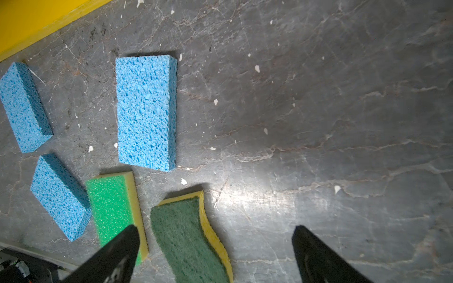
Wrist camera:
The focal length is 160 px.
**Question:** If someone behind the camera can't find the scourer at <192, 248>, should I say check to the left or right of the green sponge at <111, 189>? Return JSON.
**Answer:** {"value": "right"}

**Question:** Starting at the scourer in the picture, which horizontal direction leads away from the green sponge at <111, 189>, right or left? Return JSON.
**Answer:** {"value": "right"}

**Question:** If you read the image row by row starting at the bottom edge, which of the light blue sponge at <147, 74> or the scourer comes up first? Return JSON.
**Answer:** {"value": "the scourer"}

**Question:** Reading the photo as a north-up map, which of the green sponge at <111, 189> or the scourer would you reach first when walking in from its southern edge? Return JSON.
**Answer:** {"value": "the scourer"}

**Question:** If a crop mistakenly cut the light blue sponge at <147, 74> out of the photo, which half was kept, right or left? Return JSON.
**Answer:** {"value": "right"}

